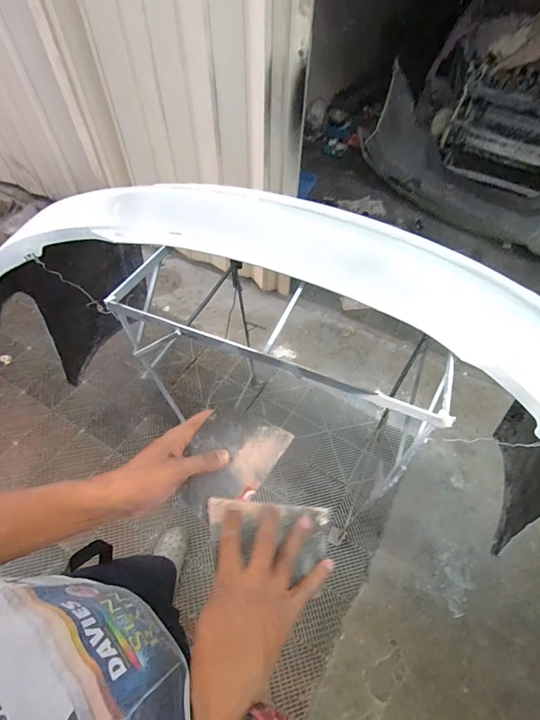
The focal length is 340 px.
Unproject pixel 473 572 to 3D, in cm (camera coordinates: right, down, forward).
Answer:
(81.5, 85.5, 119.2)

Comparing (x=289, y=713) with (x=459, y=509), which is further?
(x=459, y=509)

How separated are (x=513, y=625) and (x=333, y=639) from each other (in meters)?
0.69

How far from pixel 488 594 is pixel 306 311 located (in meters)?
1.58

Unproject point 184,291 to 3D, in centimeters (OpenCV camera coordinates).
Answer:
(-48.9, -36.4, 214.2)

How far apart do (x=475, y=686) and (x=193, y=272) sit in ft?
7.59

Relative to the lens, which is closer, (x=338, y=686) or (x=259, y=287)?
(x=338, y=686)

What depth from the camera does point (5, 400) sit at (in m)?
1.64

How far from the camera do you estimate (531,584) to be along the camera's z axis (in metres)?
1.17

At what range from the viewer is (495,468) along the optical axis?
146.6cm

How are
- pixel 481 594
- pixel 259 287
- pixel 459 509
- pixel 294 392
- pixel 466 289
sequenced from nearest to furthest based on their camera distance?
pixel 466 289, pixel 481 594, pixel 459 509, pixel 294 392, pixel 259 287

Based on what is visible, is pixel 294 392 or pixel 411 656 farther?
pixel 294 392

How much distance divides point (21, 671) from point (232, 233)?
0.83m

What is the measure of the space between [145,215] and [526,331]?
0.89 meters

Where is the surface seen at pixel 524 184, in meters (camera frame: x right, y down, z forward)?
(1.622, -1.063, 2.262)

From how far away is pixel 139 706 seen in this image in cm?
27.0

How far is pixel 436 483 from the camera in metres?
1.42

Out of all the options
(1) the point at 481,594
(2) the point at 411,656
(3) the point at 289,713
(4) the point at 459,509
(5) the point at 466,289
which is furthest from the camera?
(4) the point at 459,509

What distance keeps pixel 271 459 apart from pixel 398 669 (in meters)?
1.23

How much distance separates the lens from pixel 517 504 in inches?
37.26

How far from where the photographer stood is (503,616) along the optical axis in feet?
3.63

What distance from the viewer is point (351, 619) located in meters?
1.10

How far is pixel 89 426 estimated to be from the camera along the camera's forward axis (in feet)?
5.24
